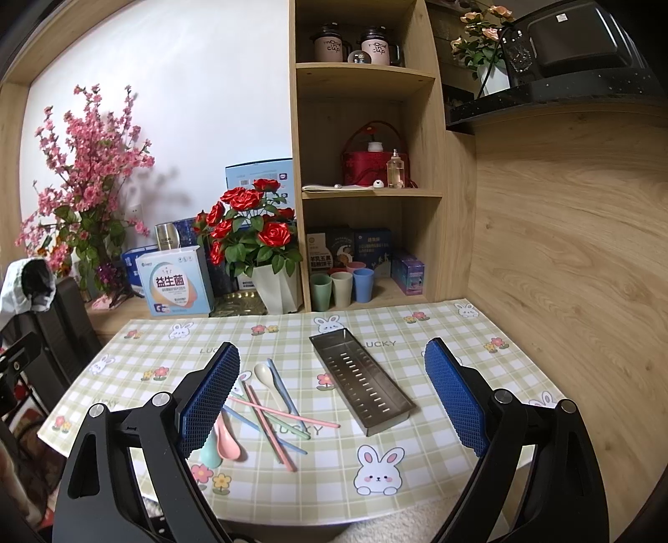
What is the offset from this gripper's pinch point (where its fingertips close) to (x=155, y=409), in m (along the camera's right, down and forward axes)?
(-0.057, 0.006, -0.068)

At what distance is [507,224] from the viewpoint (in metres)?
0.562

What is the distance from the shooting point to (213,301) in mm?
886

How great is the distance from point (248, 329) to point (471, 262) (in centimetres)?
73.1

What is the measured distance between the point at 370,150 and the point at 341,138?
0.132 m

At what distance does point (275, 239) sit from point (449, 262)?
537 mm

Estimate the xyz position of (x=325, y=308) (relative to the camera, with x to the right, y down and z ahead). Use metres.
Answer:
(-0.011, 0.098, 0.823)

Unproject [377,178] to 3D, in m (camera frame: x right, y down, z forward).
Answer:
(0.167, -0.341, 0.835)

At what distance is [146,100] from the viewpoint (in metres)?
0.756

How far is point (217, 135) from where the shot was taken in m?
0.881

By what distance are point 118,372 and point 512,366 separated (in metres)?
0.987

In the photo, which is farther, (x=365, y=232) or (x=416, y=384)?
(x=365, y=232)

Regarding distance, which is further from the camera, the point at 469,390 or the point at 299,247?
the point at 299,247

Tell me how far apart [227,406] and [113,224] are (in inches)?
40.03

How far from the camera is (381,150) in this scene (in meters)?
0.844

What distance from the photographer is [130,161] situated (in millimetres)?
719

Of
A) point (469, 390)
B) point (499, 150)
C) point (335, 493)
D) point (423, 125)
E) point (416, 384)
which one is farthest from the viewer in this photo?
point (423, 125)

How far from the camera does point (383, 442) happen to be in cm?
35.3

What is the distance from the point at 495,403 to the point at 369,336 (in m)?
0.595

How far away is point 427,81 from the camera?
22.89 inches

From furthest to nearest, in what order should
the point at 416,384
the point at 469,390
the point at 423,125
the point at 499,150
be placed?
1. the point at 423,125
2. the point at 499,150
3. the point at 416,384
4. the point at 469,390

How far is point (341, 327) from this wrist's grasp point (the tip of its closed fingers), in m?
0.580

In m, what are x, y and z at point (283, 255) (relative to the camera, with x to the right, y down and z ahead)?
(-0.121, -0.057, 0.676)

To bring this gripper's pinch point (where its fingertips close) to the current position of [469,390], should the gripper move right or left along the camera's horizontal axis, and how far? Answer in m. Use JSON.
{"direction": "right", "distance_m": 0.047}

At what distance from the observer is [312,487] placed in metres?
0.280

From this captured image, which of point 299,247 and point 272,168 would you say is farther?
point 272,168

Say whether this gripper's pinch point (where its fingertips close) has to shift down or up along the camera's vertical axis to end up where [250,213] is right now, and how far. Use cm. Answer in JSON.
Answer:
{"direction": "up", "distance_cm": 20.9}
